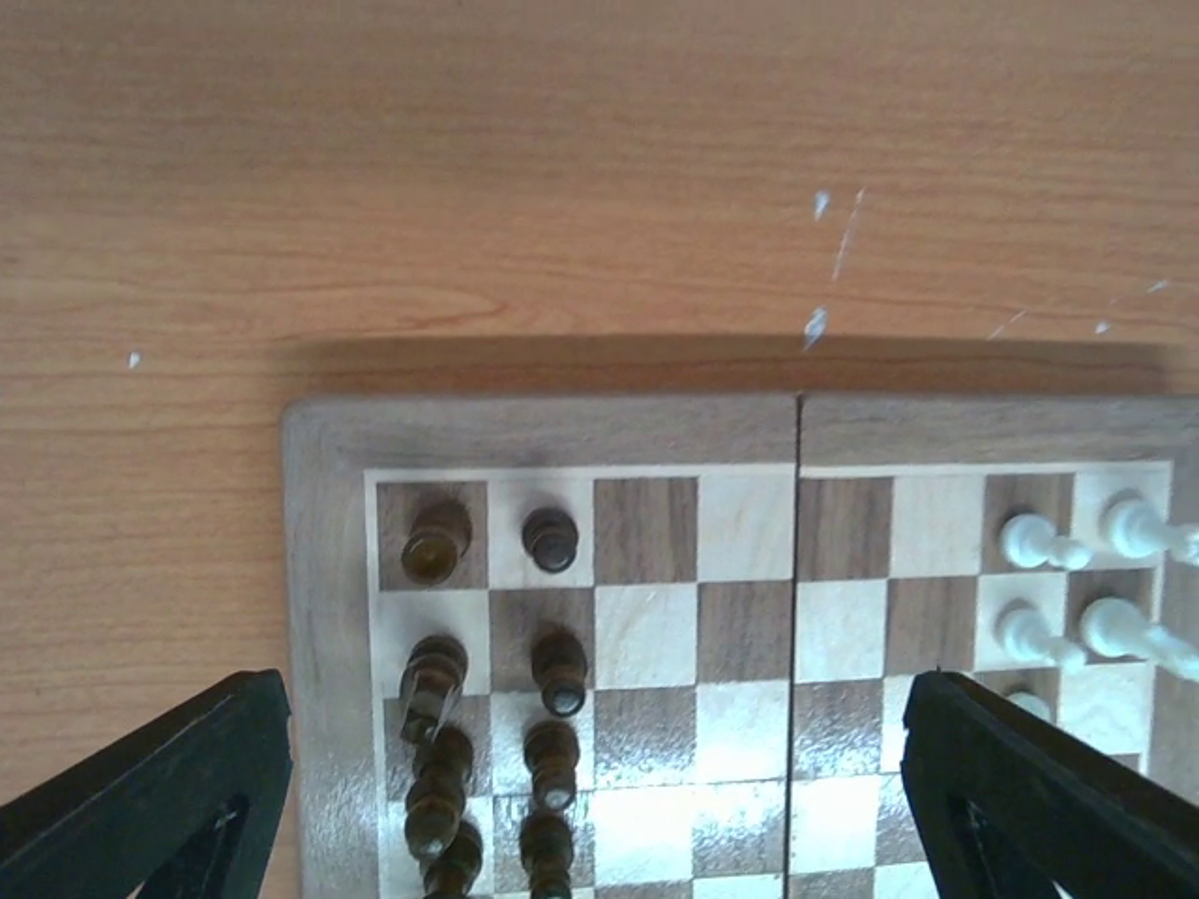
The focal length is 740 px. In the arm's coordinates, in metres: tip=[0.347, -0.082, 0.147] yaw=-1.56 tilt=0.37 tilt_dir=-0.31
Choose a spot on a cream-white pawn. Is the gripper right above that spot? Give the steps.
Cream-white pawn: pixel (1031, 542)
Going straight down, the gripper lands at: (555, 564)
Gap right in the picture ≈ 0.141 m
Gap up in the picture ≈ -0.002 m
Picture right, in the arm's axes = (cos(yaw), sin(yaw)) = (cos(-1.56), sin(-1.56)) = (0.011, -1.000)
Picture up, in the arm's axes = (-sin(yaw), cos(yaw)) = (1.000, 0.011)
Move = gap right · picture right + gap up · picture up = 0.141 · (0.011, -1.000) + (-0.002) · (1.000, 0.011) = (0.000, -0.141) m
Goal = tip + move = (0.347, -0.082) + (0.000, -0.141) = (0.347, -0.223) m
Length of the move = √(0.000² + (-0.141)²) = 0.141 m
Lined up (within 0.02 m)? 0.141 ≥ 0.02, so no
